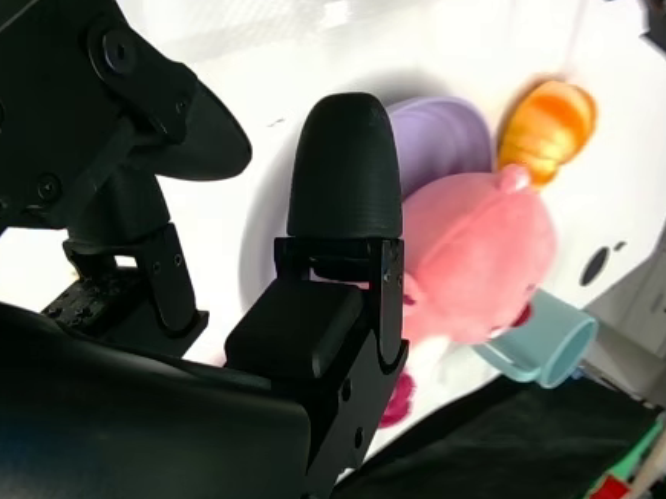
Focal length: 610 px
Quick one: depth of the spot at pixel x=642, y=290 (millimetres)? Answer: 2147 mm from the camera.
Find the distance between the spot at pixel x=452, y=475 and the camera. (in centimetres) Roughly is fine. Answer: Depth: 98 cm.
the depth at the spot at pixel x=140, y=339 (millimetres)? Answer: Roughly 124 mm from the viewpoint.
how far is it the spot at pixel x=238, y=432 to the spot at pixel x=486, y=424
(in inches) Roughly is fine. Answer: ~42 in
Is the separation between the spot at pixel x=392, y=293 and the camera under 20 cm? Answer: yes
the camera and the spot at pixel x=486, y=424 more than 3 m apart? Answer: no
